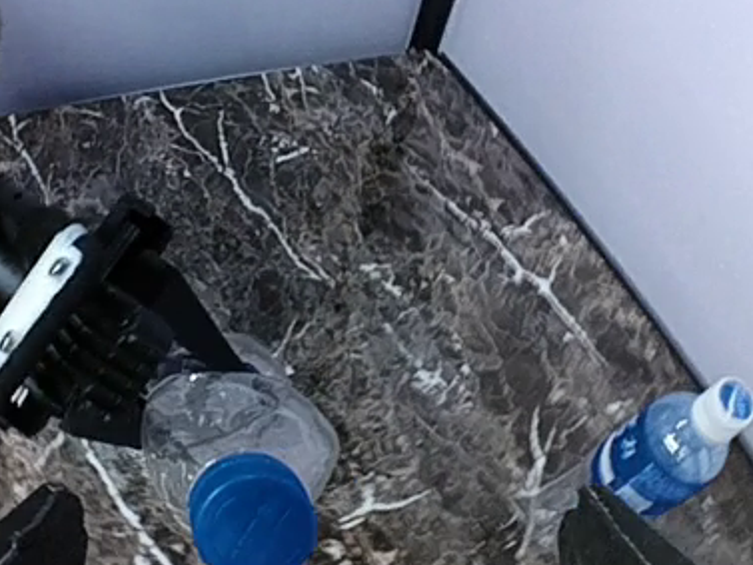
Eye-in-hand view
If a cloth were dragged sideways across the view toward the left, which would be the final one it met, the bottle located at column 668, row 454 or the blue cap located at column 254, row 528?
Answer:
The blue cap
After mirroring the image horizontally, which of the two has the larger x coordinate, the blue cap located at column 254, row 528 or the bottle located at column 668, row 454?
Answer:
The blue cap
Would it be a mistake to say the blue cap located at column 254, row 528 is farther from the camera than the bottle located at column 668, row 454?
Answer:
Yes
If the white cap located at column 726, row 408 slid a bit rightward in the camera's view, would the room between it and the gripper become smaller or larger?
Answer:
Larger
